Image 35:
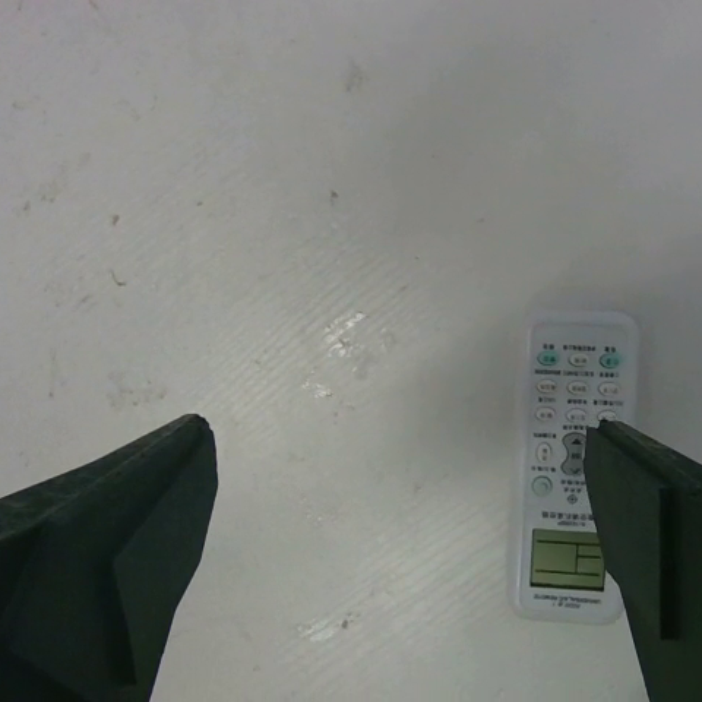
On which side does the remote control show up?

right

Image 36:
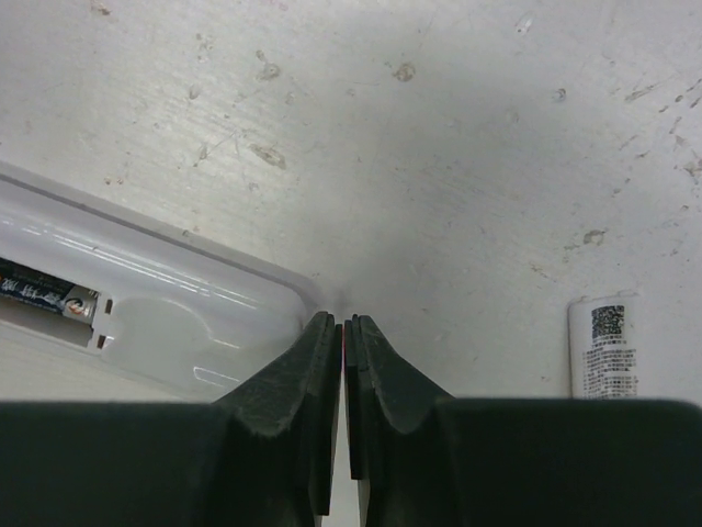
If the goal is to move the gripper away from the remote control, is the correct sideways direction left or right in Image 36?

right

